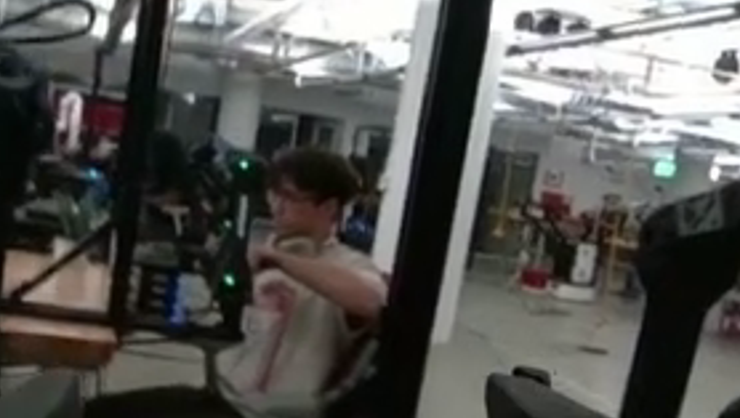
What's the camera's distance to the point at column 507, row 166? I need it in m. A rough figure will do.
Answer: about 5.79 metres
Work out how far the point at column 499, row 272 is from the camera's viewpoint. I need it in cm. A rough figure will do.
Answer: about 581 centimetres
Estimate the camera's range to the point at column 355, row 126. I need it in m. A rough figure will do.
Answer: about 5.62 metres
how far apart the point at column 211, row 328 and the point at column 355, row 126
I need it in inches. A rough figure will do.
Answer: about 147 inches
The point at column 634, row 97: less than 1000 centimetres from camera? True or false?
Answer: true
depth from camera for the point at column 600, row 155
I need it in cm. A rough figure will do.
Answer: about 580 centimetres
